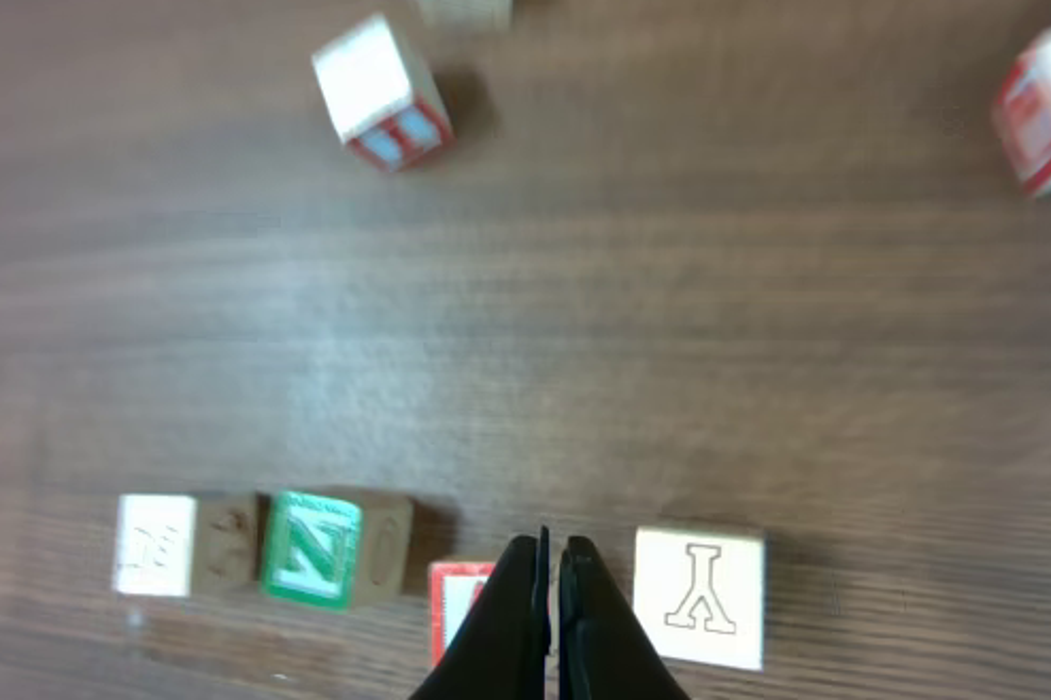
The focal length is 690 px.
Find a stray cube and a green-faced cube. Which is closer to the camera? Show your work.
Stray cube: pixel (698, 569), depth ≈ 16.4 cm
Green-faced cube: pixel (335, 554), depth ≈ 19.4 cm
Comparison: 16.4 < 19.4
Answer: stray cube
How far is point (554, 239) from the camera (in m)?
0.224
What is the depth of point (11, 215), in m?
0.308
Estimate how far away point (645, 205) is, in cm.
21.7
